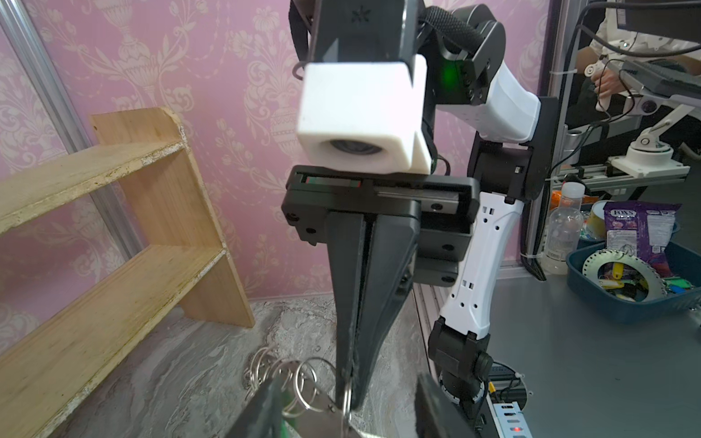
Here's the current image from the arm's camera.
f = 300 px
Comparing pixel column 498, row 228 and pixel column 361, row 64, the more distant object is pixel column 498, row 228.
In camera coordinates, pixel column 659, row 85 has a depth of 490 millimetres.
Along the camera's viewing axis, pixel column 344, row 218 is 148 millimetres out.
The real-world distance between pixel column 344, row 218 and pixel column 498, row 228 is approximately 346 millimetres.
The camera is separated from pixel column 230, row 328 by 731 millimetres.
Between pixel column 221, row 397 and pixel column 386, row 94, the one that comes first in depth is pixel column 386, row 94.
